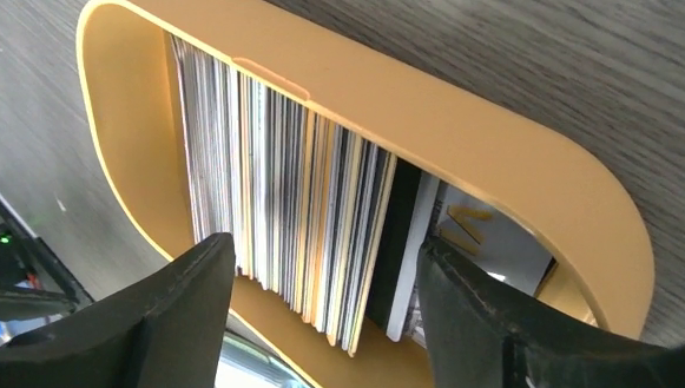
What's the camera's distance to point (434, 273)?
That's 124 millimeters.
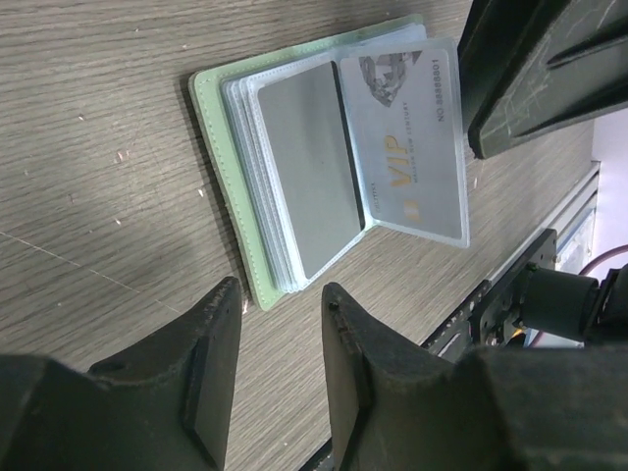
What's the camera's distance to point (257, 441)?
That's 211 millimeters.
